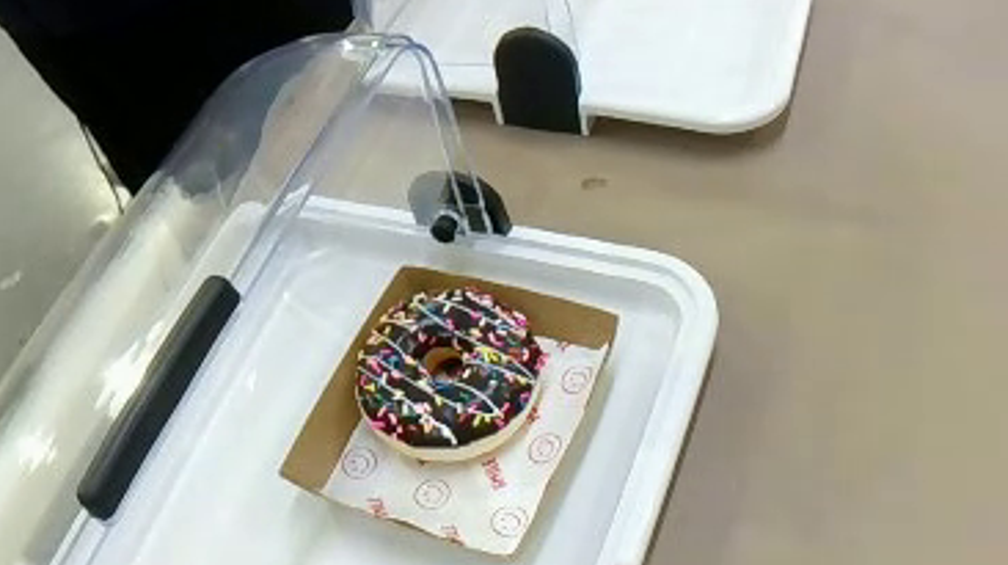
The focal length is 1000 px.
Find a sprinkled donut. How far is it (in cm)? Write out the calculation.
Location: (453, 362)
Edges: (407, 454), (486, 296)
Size in pixels = √((486 − 407)² + (454 − 296)²) = 177 px
Real size ≈ 9.1 cm
Distance = focal length × real size ÷ size in pixels = 1000 × 9.1 ÷ 177 = 51.4 cm
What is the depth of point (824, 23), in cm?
64.0
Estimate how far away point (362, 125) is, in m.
0.428
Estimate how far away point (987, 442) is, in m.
0.455
